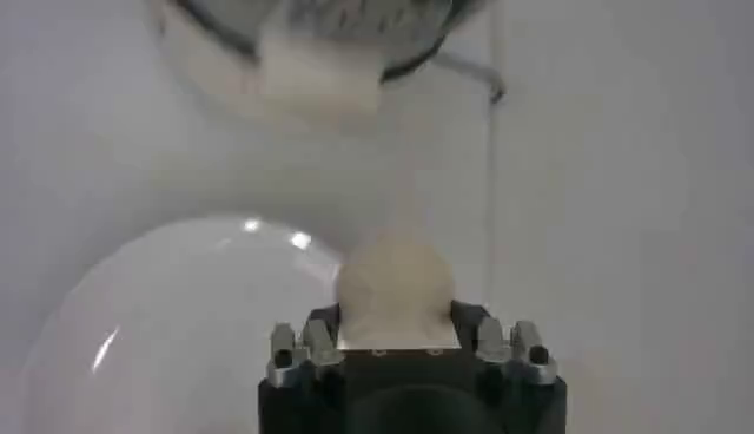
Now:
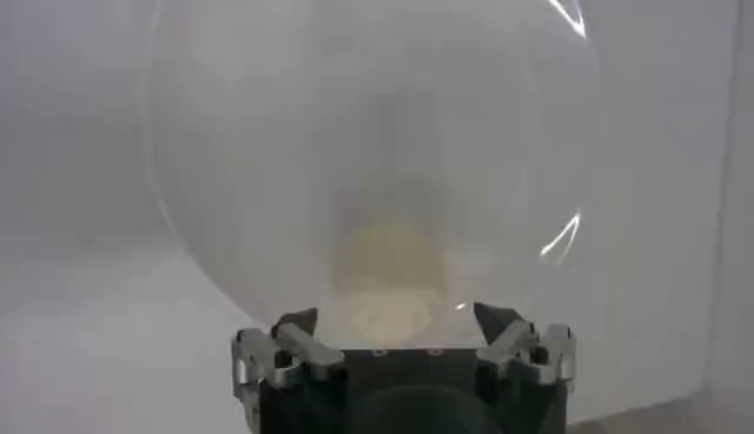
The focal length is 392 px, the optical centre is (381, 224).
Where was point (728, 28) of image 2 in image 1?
[464, 294]
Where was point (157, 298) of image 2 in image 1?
out of view
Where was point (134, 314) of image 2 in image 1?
out of view
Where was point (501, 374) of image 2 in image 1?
on the gripper
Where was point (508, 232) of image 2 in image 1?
out of view
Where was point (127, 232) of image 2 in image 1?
out of view
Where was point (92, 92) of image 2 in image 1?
out of view
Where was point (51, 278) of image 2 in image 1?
out of view
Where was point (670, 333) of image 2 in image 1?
out of view
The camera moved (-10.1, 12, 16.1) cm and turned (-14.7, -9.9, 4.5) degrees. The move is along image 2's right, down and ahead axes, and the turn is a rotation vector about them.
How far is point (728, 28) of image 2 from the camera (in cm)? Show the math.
Match in image 1: (464, 294)
Lens distortion: small
Without the rotation = (464, 294) rotated by (14.7, 9.9, -4.5) degrees = (539, 184)
Disparity in x = 539 - 728 = -189 px
Pixels from centre = 539 - 381 = 158 px
Depth = (focal length * move right - pixels from centre * move ahead) / disparity = (392 * (-10.1) - 158 * 16.1) / (-189) = (-3959.2 - 2543.8) / (-189) = -6503 / (-189) = 34.4 cm
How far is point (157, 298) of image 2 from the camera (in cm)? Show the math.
Match in image 1: out of view, so can't triangulate
Estimated depth ~ 24.6 cm
